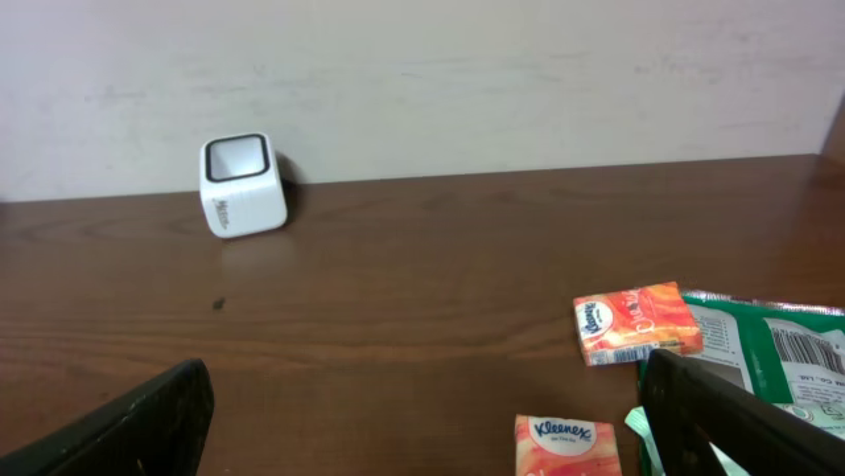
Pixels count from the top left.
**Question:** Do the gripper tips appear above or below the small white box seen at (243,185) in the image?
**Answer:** Below

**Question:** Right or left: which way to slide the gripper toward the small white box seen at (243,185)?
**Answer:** Left

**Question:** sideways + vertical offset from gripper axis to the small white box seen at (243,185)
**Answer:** Left by 19.9 cm / down by 7.6 cm

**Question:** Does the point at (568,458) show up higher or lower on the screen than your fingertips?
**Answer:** Lower

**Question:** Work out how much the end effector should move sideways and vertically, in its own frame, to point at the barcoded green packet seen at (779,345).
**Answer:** Right by 24.6 cm / down by 11.8 cm

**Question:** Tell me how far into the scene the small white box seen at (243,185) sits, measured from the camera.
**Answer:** 47.8 cm

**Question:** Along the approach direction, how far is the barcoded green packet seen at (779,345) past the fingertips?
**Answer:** 16.4 cm

